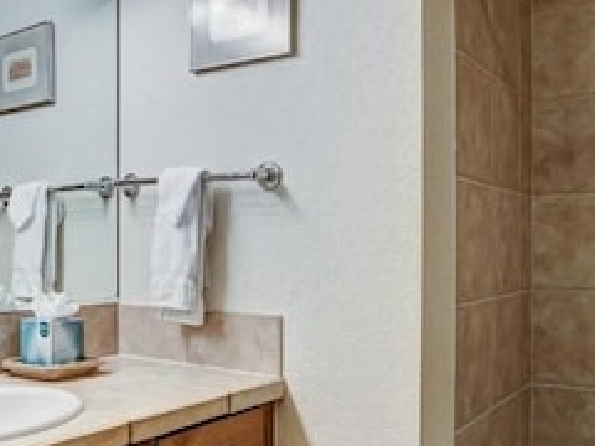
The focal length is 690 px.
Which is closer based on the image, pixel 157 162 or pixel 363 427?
pixel 363 427

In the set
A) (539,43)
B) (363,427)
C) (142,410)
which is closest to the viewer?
(142,410)

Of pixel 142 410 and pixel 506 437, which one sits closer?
pixel 142 410

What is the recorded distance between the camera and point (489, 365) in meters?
1.99

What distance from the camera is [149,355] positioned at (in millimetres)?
1967

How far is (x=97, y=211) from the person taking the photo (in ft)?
6.67

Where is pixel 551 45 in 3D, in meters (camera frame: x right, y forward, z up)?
(0.81, 2.43, 0.58)

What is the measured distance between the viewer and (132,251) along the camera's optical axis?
6.63 feet

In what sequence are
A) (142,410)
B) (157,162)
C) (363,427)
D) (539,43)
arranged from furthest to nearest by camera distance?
(539,43)
(157,162)
(363,427)
(142,410)

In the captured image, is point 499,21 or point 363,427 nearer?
point 363,427

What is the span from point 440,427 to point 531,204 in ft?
3.40

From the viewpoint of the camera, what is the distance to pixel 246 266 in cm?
180

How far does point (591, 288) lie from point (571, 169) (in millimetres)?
385

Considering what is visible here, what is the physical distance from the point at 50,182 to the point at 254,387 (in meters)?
0.86

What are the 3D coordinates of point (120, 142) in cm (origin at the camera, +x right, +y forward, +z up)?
(-55, 205, 24)

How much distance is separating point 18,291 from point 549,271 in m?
1.69

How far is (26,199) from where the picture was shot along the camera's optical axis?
6.20ft

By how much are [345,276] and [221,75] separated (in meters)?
0.64

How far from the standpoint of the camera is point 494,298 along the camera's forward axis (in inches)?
80.1

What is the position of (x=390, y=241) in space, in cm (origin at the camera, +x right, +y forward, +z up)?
(20, 160, -4)

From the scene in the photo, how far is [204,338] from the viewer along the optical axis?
6.08 ft

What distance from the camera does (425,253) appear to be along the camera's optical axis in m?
1.58

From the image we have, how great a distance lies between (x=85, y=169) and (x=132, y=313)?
453 mm
